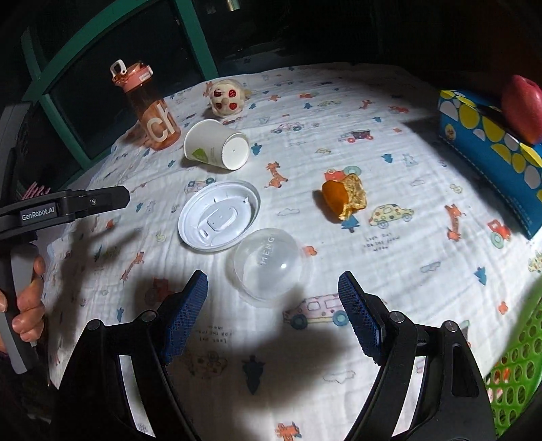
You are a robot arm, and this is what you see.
Input: I want to know how far the small plush toy seen at (x=227, y=96) is from the orange peel seen at (x=344, y=199).
A) 1601 millimetres B) 3483 millimetres C) 338 millimetres D) 736 millimetres
Output: C
Input: I want to know how far the spot at pixel (x=318, y=280) is from the white plastic lid seen at (x=219, y=215).
A) 132 millimetres B) 231 millimetres
Output: A
Input: I want to know how far the spot at pixel (x=351, y=166) is from the spot at pixel (x=296, y=45).
A) 357 millimetres B) 523 millimetres
Output: B
Input: I want to know how far the spot at pixel (x=234, y=178) is from the spot at pixel (x=250, y=334).
A) 197 millimetres B) 116 millimetres
Output: A
Input: I want to know how far the spot at pixel (x=171, y=80) is from the spot at pixel (x=323, y=392).
A) 413 millimetres B) 1362 millimetres C) 750 millimetres
Output: C
Input: Find the distance between the orange peel seen at (x=344, y=199) and the camera.
A) 331 millimetres B) 1072 millimetres C) 595 millimetres D) 184 millimetres
Output: D
Input: Distance of the spot at pixel (x=171, y=80) from the lens?
A) 483 millimetres B) 1461 millimetres C) 840 millimetres
Output: A
Input: Quick one: the white plastic lid seen at (x=219, y=215) or the small plush toy seen at (x=227, y=96), which is farther out from the camera?
A) the small plush toy B) the white plastic lid
Output: A
